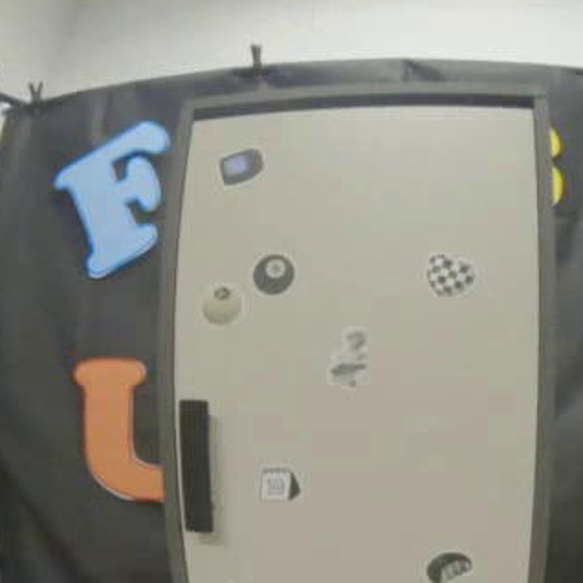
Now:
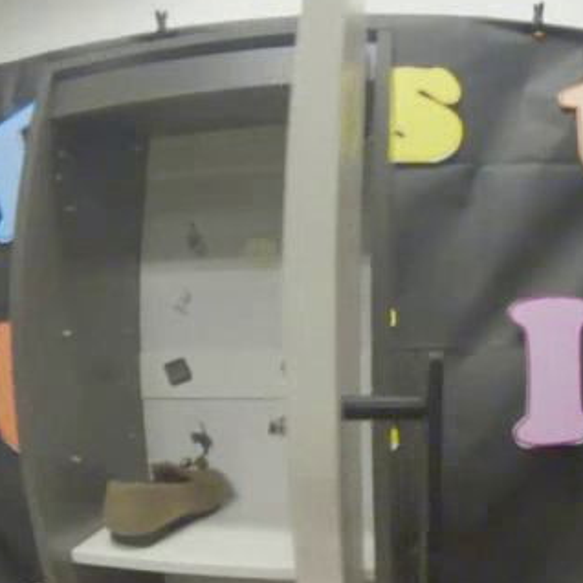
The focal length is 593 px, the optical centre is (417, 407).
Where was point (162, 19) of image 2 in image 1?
[256, 53]
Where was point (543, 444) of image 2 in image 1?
out of view
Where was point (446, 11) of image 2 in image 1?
[540, 60]
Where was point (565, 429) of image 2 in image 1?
out of view
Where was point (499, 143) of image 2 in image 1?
out of view
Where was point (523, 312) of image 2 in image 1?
out of view
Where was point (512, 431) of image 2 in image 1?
out of view
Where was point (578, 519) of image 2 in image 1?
out of view
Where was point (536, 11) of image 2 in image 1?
out of view
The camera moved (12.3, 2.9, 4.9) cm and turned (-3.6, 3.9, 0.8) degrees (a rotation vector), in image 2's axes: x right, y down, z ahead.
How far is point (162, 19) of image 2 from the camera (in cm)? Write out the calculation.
Same point in image 1: (256, 53)
Lens distortion: too large to triangulate
Estimated depth: about 90.0 cm
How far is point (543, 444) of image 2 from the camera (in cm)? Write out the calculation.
Same point in image 1: out of view, so can't triangulate
Estimated depth: about 106.6 cm
